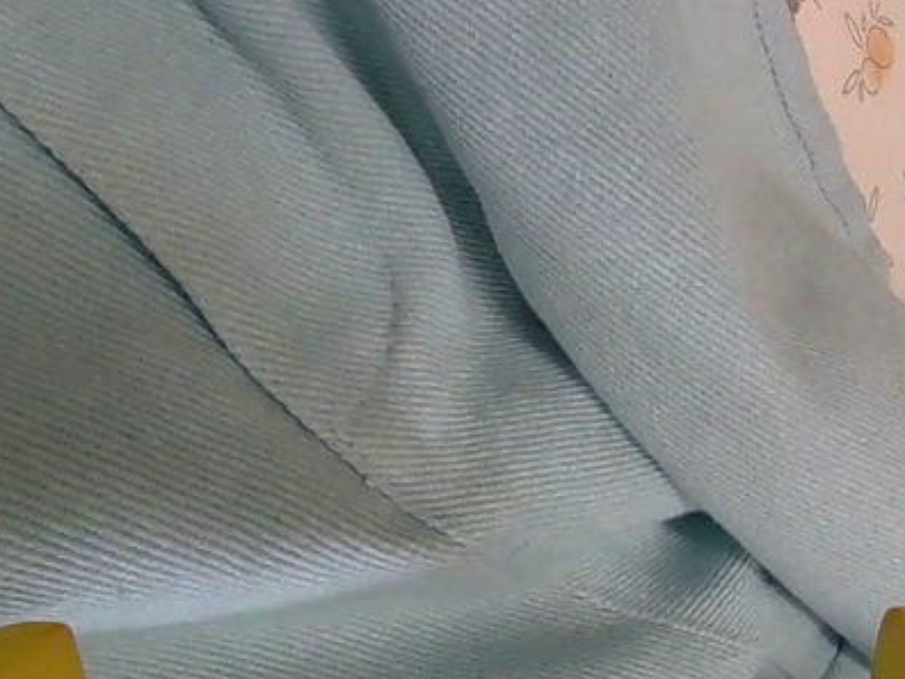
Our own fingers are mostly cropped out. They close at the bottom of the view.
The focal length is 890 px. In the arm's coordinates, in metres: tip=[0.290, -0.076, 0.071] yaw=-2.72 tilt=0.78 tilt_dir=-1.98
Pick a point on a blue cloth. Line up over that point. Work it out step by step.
Blue cloth: at (298, 250)
Spot straight below the gripper: (315, 592)
Error right in the image ≈ 0.002 m
Error up in the image ≈ 0.048 m
Image right, in the arm's axes = (cos(yaw), sin(yaw)) = (cos(-2.72), sin(-2.72)) = (-0.912, -0.409)
Image up, in the arm's axes = (-sin(yaw), cos(yaw)) = (0.409, -0.912)
Move = error right * image right + error up * image up = 0.002 * (-0.912, -0.409) + 0.048 * (0.409, -0.912) = (0.018, -0.045) m
Target = tip + move = (0.290, -0.076) + (0.018, -0.045) = (0.308, -0.121) m
Distance to move = sqrt(0.018^2 + (-0.045)^2) = 0.048 m
Lined up before moving (within 0.02 m)? 0.048 >= 0.02, so no
